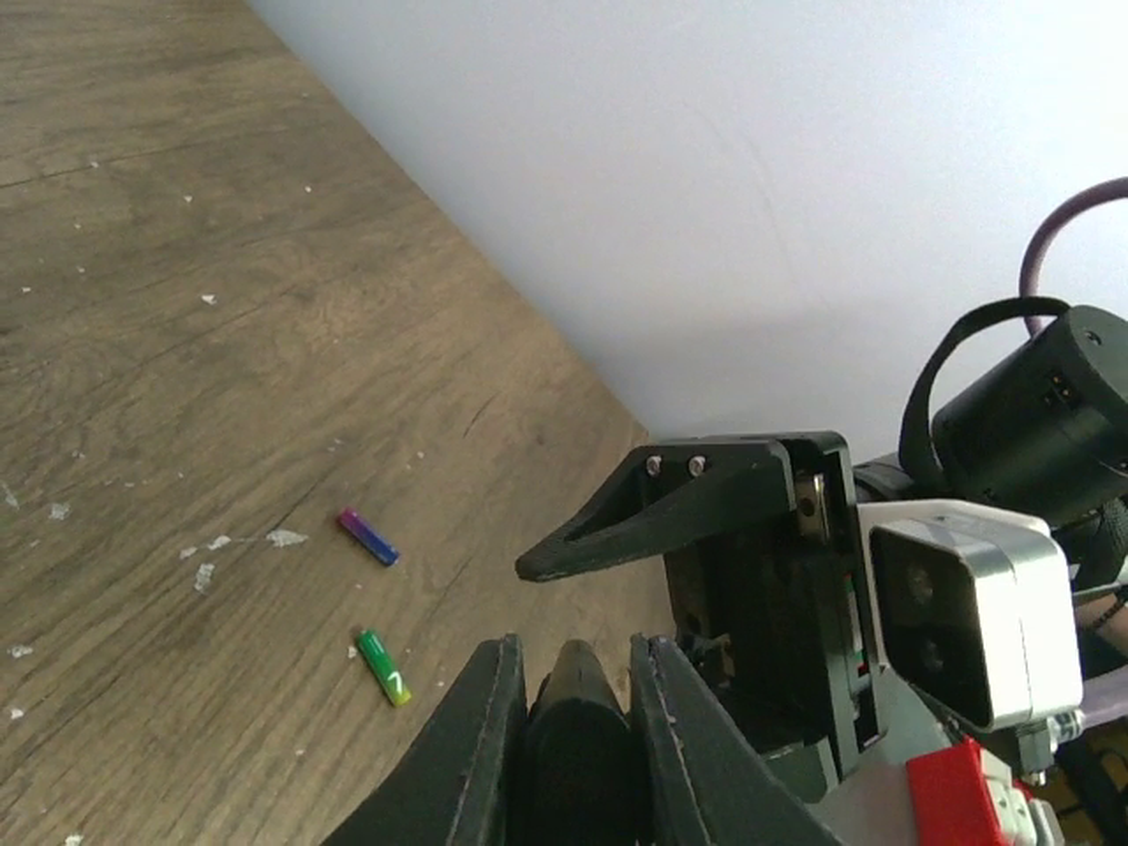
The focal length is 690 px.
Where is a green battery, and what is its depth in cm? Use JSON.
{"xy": [371, 647], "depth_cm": 37.3}
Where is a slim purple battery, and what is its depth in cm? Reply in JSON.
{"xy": [355, 524], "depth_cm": 40.8}
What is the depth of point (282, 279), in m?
0.485
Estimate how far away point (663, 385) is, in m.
0.789
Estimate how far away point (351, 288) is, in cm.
53.4
